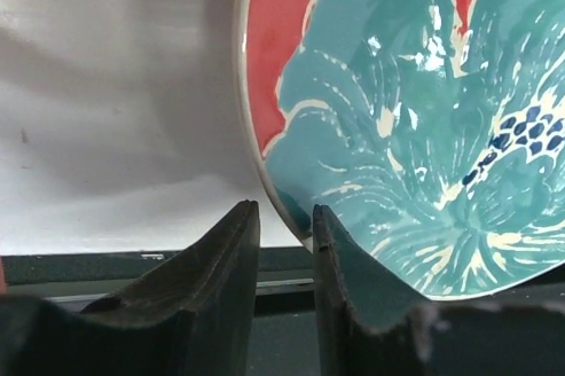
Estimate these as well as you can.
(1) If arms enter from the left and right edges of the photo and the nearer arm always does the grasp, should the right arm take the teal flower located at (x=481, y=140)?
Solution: yes
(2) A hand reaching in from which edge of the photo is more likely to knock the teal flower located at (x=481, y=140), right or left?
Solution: right
